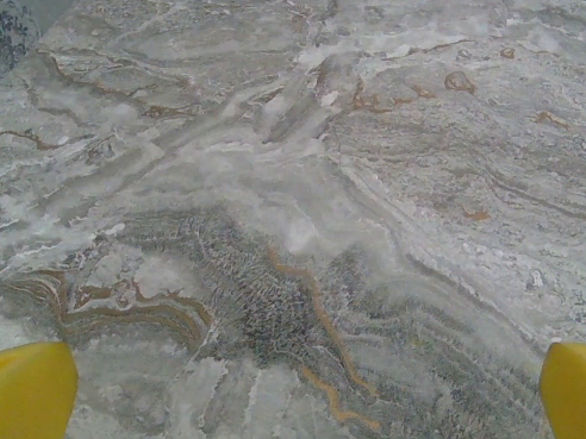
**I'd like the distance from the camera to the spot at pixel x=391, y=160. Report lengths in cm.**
19.2 cm

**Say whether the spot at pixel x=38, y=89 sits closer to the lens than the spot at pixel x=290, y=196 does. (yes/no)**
no

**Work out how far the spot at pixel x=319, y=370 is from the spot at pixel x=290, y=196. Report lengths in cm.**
6.9 cm

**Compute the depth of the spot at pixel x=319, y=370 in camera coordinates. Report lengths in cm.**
14.8 cm

